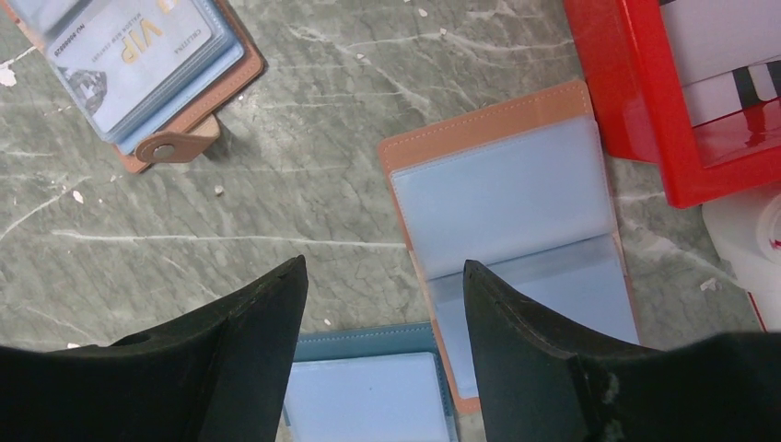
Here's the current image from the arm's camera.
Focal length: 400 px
Which side of the gripper, from the camera's view, would a correct description put the pale VIP credit card at pixel (128, 40) on, left or right?
A) right B) left
Answer:
B
Which side of the photo is the pale VIP credit card at pixel (128, 40) not on, right or left?
A) left B) right
Answer:
B
